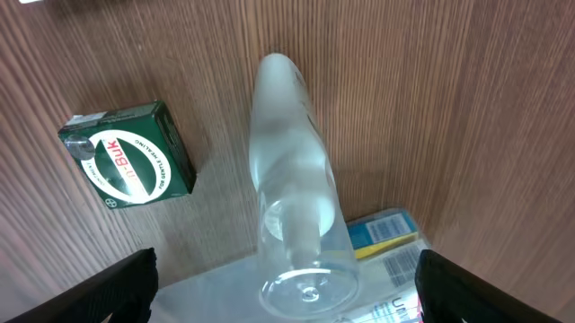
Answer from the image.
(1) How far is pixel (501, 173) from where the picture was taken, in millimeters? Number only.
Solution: 246
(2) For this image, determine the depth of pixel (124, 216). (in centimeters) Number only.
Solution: 24.5
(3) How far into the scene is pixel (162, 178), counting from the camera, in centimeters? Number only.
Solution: 19.3
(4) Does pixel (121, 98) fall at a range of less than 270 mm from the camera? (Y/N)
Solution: Y.
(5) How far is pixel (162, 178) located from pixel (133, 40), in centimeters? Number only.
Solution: 8.6
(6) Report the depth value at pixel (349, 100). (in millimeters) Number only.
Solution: 200
